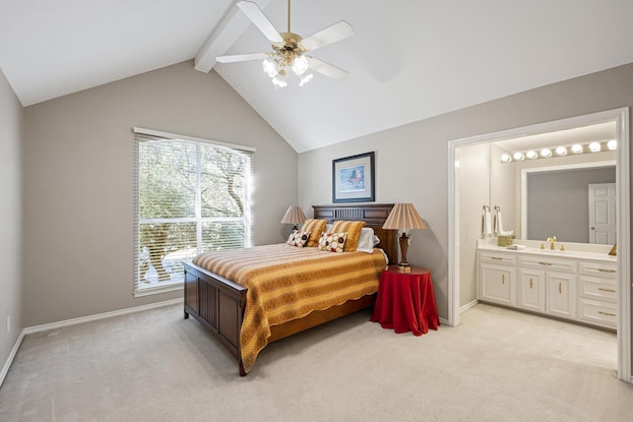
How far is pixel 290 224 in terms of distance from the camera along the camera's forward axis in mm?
5444

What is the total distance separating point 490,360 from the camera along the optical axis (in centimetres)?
250

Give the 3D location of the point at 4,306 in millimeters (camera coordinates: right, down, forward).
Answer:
(-2639, 807, 2369)

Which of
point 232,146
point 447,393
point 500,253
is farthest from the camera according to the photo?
point 232,146

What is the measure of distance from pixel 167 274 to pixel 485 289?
4559 mm

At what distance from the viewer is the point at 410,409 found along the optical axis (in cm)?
189

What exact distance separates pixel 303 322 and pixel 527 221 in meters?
3.68

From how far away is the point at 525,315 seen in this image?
363 centimetres

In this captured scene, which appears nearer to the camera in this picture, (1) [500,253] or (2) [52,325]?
(2) [52,325]

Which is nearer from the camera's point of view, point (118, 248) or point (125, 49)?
point (125, 49)

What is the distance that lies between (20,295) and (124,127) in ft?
7.18

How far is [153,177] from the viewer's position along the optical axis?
3918 mm

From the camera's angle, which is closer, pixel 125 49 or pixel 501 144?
pixel 125 49

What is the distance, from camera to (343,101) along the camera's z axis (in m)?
3.91

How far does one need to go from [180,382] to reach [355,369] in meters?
1.39

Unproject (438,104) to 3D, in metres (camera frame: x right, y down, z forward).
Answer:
(1.44, -1.26, 3.32)

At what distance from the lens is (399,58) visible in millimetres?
3000

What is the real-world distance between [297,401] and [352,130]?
11.7ft

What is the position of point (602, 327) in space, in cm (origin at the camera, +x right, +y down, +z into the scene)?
(319, 131, 317)

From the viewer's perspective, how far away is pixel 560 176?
12.8 ft

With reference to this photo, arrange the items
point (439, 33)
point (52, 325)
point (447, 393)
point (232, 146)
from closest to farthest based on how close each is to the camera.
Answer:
1. point (447, 393)
2. point (439, 33)
3. point (52, 325)
4. point (232, 146)

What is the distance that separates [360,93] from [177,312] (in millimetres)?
3735

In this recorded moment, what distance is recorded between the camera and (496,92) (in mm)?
2900
